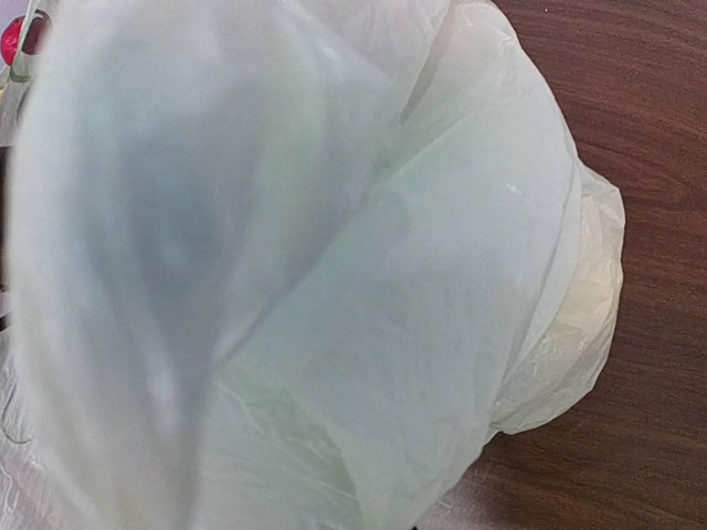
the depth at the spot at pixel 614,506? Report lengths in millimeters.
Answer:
133mm
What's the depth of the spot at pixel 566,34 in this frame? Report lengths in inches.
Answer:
8in
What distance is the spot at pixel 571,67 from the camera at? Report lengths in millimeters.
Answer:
191mm
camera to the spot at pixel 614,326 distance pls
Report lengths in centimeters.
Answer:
15cm
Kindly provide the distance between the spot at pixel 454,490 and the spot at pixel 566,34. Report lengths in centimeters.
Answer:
29cm
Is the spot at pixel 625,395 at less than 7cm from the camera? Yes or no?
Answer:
No
